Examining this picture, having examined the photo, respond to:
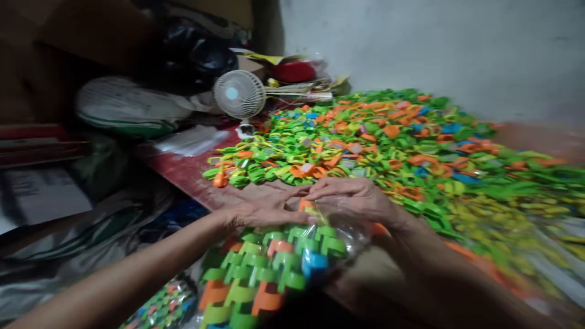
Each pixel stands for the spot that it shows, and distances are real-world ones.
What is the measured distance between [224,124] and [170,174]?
43.3cm

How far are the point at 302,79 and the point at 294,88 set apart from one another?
28.8 centimetres

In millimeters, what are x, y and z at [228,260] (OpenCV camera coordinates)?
(-87, 185, 210)

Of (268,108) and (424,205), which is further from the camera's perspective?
(268,108)

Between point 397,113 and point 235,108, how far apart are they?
0.619 m

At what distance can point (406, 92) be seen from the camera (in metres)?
0.810

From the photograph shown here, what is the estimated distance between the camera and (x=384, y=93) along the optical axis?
0.813 m

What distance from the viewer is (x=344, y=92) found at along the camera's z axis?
97.3 cm

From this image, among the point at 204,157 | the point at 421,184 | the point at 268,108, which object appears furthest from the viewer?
the point at 268,108

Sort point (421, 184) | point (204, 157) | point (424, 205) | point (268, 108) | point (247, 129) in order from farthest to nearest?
point (268, 108), point (247, 129), point (204, 157), point (421, 184), point (424, 205)

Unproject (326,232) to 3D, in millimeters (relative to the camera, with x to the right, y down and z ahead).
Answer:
(55, 127, 203)

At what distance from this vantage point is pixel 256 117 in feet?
2.892

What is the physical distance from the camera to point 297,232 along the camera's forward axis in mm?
217

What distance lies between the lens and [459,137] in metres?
0.487

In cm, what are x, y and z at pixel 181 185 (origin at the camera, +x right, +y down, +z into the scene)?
(-33.8, 8.8, 45.9)

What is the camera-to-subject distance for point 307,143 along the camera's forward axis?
0.493m

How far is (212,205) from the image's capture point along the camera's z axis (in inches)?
15.63

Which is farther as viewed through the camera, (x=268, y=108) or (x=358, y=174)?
(x=268, y=108)

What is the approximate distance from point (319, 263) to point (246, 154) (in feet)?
1.433

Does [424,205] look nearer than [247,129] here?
Yes

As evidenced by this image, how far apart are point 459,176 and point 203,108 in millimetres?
1043

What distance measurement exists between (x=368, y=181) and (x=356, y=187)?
0.021 metres

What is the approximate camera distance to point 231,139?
27.69 inches
